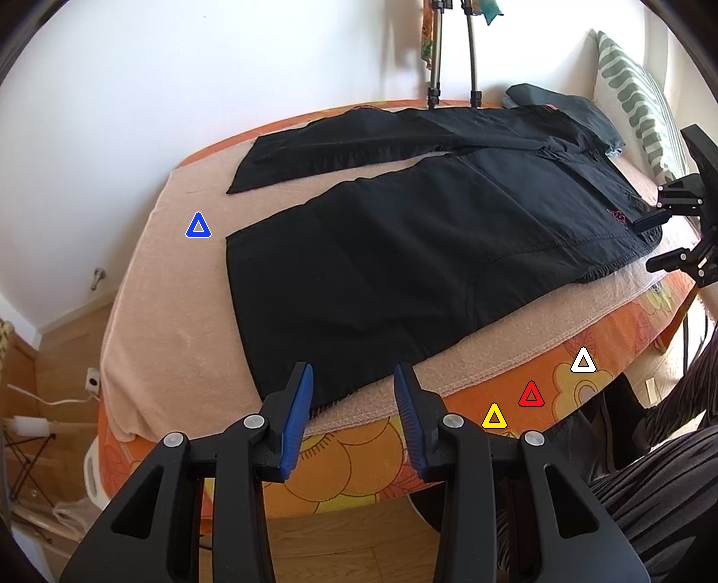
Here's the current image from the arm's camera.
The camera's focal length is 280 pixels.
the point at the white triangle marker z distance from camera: 14.8 centimeters
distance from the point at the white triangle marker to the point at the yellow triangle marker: 8.8 centimeters
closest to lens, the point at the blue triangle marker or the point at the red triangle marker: The point at the red triangle marker
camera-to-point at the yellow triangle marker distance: 14.0 centimeters
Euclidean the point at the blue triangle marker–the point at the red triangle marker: 36.4 centimeters
